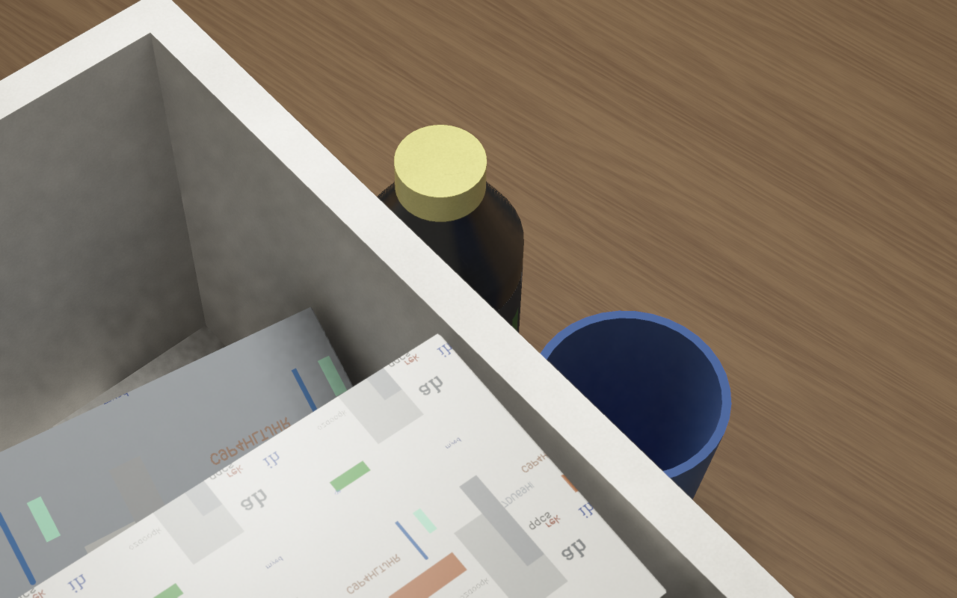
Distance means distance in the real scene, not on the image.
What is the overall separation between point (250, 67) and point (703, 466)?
309 mm

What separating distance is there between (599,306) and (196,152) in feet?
0.631

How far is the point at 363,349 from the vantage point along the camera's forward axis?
0.599 metres

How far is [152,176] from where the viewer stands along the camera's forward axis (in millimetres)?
642

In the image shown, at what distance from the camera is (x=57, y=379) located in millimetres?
684

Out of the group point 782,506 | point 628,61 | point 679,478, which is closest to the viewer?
point 679,478

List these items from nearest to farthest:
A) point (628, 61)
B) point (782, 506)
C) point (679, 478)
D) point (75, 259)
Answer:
1. point (679, 478)
2. point (75, 259)
3. point (782, 506)
4. point (628, 61)

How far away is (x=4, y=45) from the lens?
814 millimetres

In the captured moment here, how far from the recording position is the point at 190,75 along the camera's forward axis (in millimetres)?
585

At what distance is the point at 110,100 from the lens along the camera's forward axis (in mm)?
601

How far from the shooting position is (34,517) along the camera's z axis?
0.540 m

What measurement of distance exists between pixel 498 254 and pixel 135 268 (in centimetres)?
13.8

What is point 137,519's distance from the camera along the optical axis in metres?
0.554

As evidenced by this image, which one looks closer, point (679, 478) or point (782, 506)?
point (679, 478)

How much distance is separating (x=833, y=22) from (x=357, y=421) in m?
0.407

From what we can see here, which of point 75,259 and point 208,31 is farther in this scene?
point 208,31

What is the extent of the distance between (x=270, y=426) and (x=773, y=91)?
32.1 cm

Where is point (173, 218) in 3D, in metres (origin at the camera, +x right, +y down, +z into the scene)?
(-0.109, -0.029, 0.667)

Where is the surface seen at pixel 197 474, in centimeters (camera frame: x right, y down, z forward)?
(-8.5, 5.3, 56.7)

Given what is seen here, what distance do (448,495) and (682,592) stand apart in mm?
69

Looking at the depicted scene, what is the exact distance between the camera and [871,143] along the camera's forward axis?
79.0cm

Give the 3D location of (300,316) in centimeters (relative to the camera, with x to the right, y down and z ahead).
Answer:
(-5.7, 0.6, 59.9)
